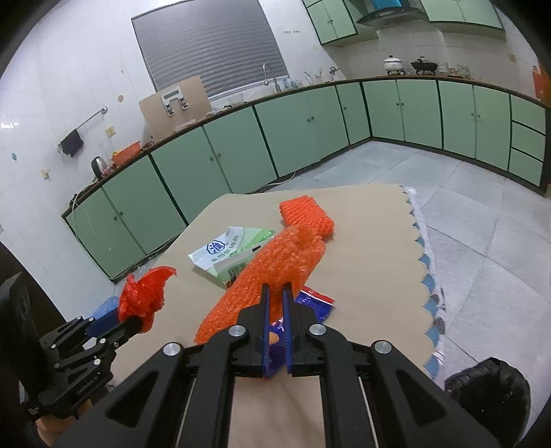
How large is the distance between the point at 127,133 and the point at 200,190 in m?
0.99

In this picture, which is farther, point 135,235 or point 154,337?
point 135,235

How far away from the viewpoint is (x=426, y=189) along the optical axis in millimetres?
1172

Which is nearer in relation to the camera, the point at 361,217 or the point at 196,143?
the point at 361,217

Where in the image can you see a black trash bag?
(489, 393)

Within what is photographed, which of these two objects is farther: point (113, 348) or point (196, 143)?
point (196, 143)

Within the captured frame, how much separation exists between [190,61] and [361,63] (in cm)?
214.4

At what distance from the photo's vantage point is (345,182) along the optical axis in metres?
1.56

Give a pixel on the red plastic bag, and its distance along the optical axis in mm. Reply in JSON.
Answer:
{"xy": [145, 293], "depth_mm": 169}

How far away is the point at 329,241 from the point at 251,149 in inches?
57.92

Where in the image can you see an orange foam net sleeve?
(272, 269)

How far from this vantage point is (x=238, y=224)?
0.48m

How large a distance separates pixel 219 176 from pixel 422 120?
1.97 meters

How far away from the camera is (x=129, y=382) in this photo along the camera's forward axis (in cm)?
4.7

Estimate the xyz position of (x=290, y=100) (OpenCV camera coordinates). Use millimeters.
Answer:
(128, -1151, 1546)

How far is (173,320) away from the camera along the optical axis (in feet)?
0.99

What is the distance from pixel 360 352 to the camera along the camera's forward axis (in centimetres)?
7.3

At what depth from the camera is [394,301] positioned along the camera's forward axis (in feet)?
0.71

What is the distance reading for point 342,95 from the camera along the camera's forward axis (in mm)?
1758

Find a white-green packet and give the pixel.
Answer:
[227, 253]

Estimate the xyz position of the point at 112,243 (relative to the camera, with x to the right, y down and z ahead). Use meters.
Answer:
(-1.295, 0.068, 1.317)
